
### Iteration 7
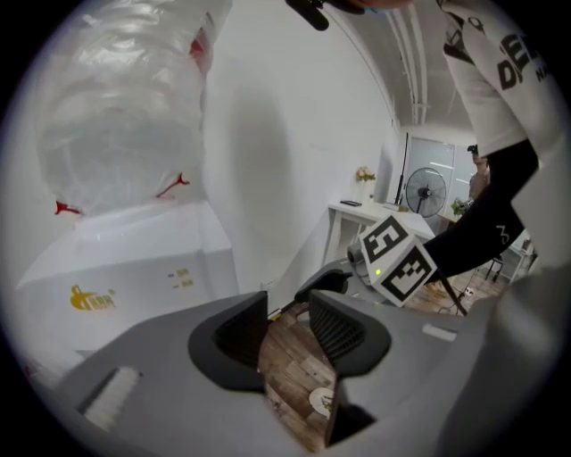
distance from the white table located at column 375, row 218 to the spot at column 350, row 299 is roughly 27.4 in
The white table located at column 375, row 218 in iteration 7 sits 24.6 in from the camera.

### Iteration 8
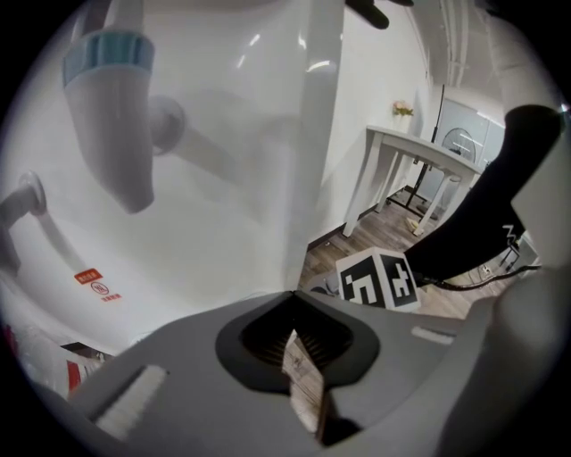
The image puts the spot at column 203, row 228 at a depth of 3.4 in.
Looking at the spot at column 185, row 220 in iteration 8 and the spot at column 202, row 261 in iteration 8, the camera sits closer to the spot at column 185, row 220 in iteration 8.
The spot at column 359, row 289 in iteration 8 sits 4.4 in from the camera.
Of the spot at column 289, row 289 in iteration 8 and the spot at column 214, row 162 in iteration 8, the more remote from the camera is the spot at column 289, row 289 in iteration 8.
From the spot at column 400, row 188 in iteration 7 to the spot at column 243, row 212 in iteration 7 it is 72.3 in.
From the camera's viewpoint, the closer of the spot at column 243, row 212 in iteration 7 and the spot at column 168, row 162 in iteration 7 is the spot at column 168, row 162 in iteration 7.
